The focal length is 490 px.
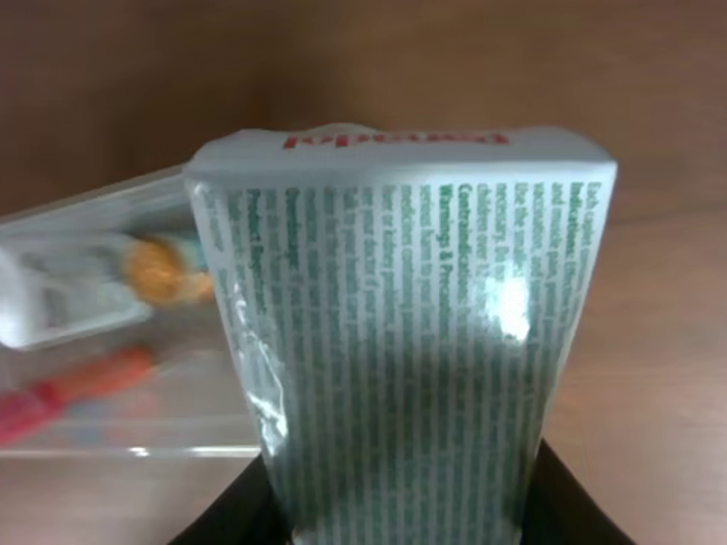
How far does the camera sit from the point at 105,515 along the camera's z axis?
1.421ft

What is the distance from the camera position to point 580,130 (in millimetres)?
247

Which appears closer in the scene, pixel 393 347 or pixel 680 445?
pixel 393 347

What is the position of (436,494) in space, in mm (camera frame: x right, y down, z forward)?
(11, 33, 74)

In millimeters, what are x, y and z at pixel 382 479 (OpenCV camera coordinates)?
(3, 31, 73)

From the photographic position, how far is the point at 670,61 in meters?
0.227

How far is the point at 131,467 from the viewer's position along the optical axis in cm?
41.1

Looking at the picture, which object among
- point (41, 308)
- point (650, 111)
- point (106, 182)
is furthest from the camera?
point (106, 182)

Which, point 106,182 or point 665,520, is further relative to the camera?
point 106,182

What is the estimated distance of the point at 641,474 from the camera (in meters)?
0.261

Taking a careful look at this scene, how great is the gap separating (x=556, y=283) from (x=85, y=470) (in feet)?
1.600

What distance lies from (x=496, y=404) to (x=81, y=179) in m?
0.400

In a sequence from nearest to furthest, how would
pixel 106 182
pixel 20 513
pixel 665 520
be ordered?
pixel 665 520 < pixel 106 182 < pixel 20 513

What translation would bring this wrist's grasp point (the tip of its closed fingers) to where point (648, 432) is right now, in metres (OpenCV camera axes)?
(0.150, 0.051, 0.161)

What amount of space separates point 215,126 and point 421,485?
0.304m

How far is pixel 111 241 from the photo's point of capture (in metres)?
0.332

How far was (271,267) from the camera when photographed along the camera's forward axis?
6.1 cm

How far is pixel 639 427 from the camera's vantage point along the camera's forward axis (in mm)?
258

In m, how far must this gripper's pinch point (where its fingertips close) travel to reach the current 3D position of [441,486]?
0.023

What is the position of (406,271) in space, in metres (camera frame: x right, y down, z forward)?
(0.005, 0.000, 0.060)

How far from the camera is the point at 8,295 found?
0.885 feet

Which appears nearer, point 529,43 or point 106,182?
point 529,43

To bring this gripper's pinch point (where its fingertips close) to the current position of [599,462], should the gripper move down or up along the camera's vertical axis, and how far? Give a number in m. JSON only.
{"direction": "down", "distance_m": 0.072}

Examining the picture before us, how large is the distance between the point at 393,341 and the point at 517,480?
30 millimetres

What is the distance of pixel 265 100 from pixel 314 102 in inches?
1.34

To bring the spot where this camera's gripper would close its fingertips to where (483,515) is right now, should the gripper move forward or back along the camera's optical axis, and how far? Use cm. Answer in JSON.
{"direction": "back", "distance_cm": 2.0}

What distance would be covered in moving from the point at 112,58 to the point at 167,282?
0.180 m
